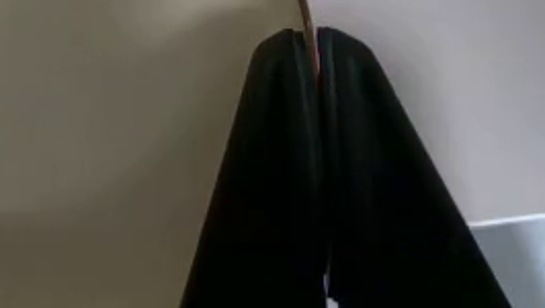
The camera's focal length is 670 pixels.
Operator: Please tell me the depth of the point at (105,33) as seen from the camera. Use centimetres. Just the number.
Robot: 15.6
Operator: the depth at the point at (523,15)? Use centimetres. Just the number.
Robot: 14.3
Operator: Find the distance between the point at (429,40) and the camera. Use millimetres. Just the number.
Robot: 145
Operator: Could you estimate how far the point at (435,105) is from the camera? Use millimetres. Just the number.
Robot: 143
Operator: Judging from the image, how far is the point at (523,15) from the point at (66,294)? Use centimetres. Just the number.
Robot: 11.8
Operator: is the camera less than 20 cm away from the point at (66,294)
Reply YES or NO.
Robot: YES.
